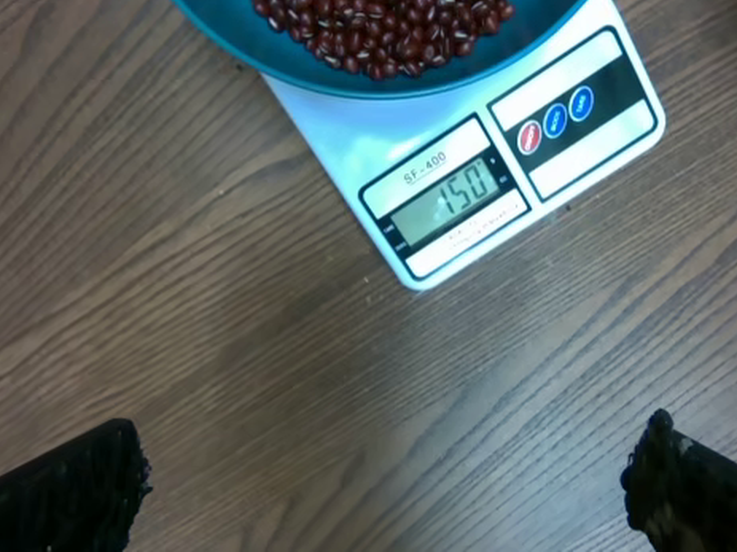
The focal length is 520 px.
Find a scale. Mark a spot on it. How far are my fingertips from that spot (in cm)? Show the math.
Where the fingertips would meet: pixel (391, 450), depth ≈ 9.5 cm
Scale: pixel (456, 163), depth ≈ 24.8 cm
Ahead = object depth - fingertip depth = 24.8 - 9.5 = 15.3 cm
Right of the fingertips ≈ 2.9 cm
Down from the fingertips ≈ -8.4 cm
Straight-line distance = sqrt(ahead^2 + right^2 + down^2) = sqrt(15.3^2 + 2.9^2 + (-8.4)^2) = 17.7 cm
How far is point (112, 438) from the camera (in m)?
0.09
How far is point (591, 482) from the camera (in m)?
0.30
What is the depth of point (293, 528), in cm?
30.2
